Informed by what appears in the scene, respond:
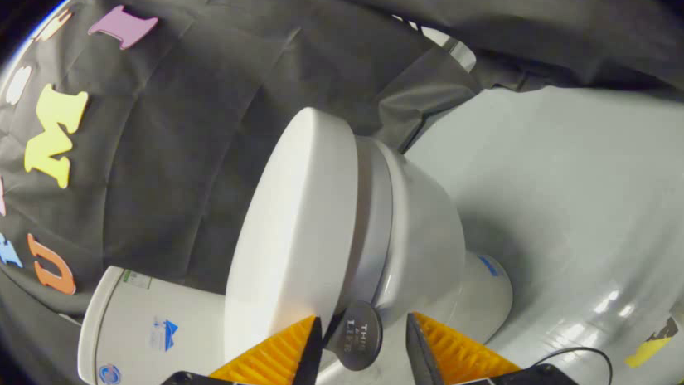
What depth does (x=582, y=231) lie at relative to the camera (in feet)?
1.077

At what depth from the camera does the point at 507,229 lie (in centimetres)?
49.1

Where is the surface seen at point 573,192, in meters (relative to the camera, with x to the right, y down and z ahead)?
(0.452, -0.013, 0.378)

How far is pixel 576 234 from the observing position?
0.338 m

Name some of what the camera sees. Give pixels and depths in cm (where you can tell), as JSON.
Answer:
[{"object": "tank", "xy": [146, 333]}, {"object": "small round dark disc", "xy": [357, 337]}, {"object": "pale glossy floor", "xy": [573, 192], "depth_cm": 37.8}]

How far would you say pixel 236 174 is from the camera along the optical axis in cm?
94.1

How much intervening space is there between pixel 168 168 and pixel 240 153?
280mm

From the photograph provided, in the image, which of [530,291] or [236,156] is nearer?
[530,291]

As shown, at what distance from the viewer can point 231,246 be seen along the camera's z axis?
1.037 metres

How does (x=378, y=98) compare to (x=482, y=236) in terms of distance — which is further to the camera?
(x=378, y=98)

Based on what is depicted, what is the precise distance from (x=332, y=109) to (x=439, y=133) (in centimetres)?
40.1

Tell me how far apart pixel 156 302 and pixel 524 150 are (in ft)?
3.056

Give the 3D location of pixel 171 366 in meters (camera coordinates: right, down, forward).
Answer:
(-0.312, 0.331, 0.286)

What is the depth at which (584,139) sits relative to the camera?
381mm

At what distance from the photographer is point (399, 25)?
739mm

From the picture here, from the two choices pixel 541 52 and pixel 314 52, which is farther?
pixel 314 52

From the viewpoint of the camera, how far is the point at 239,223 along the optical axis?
101.9 centimetres

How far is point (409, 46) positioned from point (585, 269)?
0.926 metres
